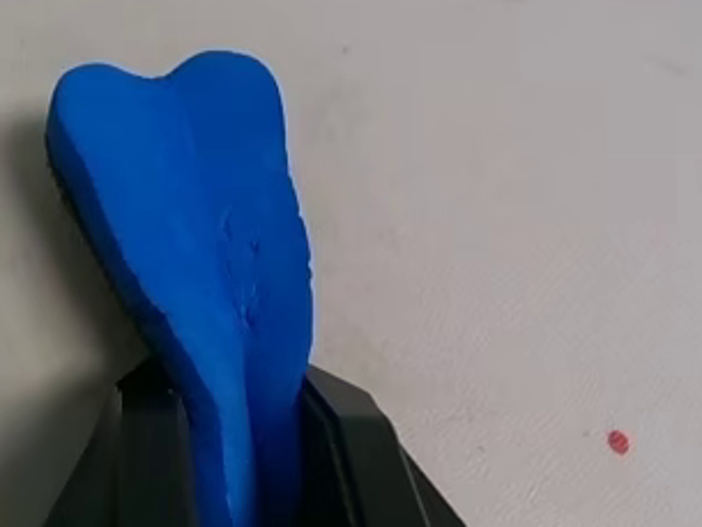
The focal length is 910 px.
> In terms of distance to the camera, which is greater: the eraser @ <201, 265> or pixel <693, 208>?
pixel <693, 208>
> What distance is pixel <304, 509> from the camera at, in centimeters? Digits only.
11.4
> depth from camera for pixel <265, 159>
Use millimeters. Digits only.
139
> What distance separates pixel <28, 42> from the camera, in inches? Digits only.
6.4
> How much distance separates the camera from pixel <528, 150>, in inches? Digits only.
7.1
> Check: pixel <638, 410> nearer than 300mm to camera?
yes
